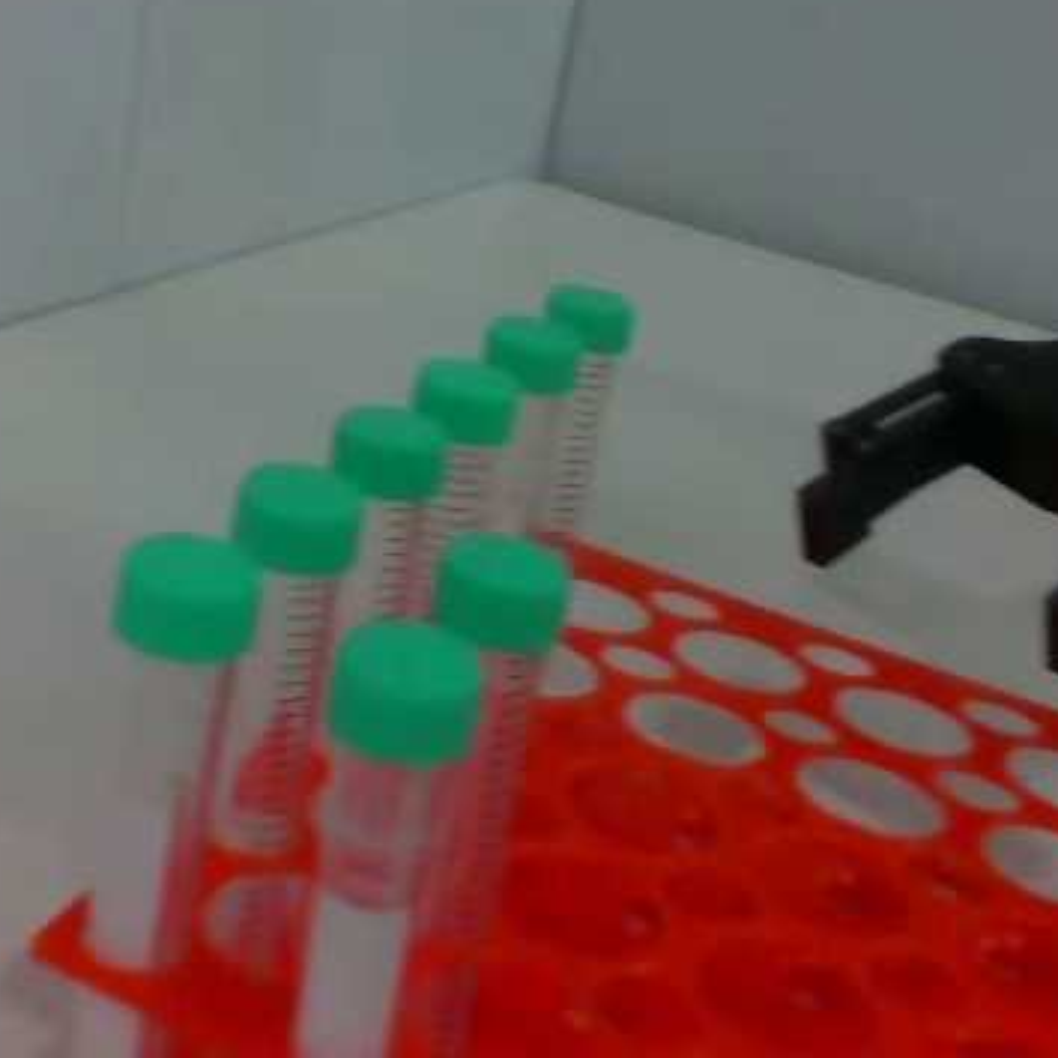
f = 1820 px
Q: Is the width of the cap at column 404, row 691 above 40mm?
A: No
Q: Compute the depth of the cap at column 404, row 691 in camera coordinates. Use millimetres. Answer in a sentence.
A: The z-distance from the camera to the cap at column 404, row 691 is 245mm.
